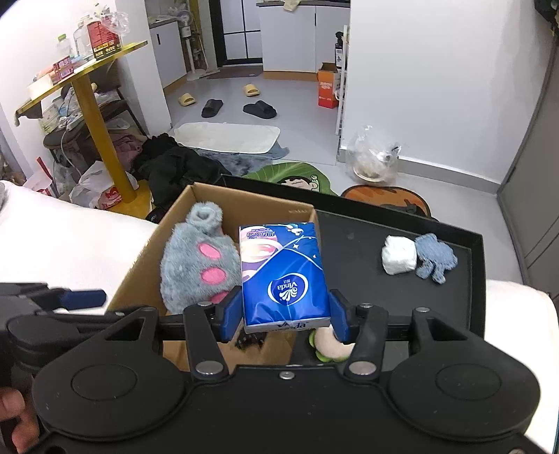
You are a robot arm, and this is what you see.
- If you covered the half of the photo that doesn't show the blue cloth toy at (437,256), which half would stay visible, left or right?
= right
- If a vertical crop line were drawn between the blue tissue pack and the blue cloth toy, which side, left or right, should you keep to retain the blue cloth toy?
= right
